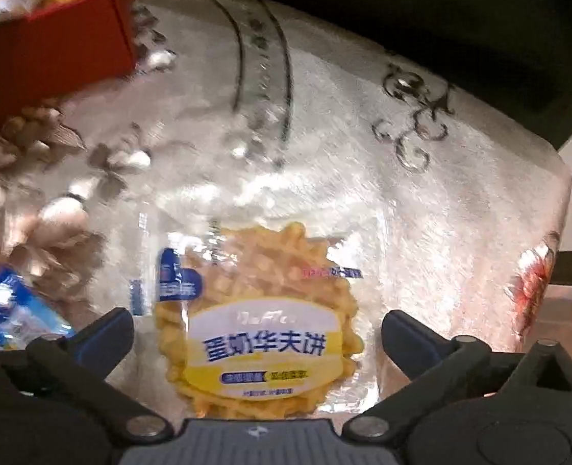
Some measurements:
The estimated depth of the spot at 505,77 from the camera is 20.8 cm.
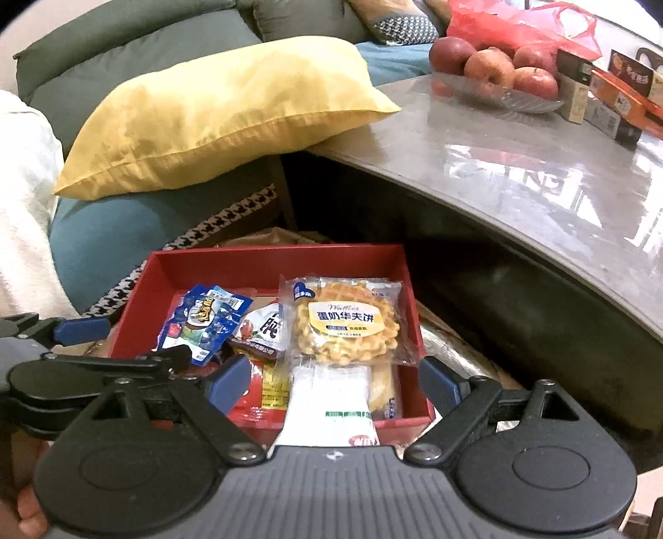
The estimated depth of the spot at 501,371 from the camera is 28.9 cm.
